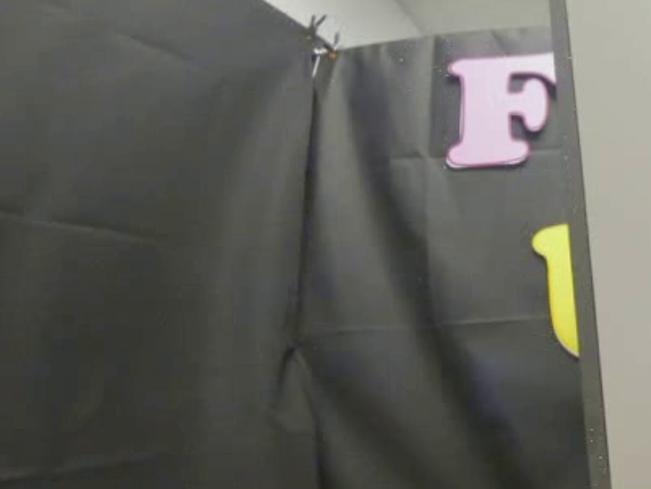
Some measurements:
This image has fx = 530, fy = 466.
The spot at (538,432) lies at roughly 89.2 cm from the camera.
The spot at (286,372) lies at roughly 108.9 cm from the camera.
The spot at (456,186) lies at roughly 110.3 cm from the camera.
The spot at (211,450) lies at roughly 88.7 cm from the camera.
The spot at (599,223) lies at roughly 38.9 cm from the camera.
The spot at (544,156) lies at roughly 103.4 cm from the camera.
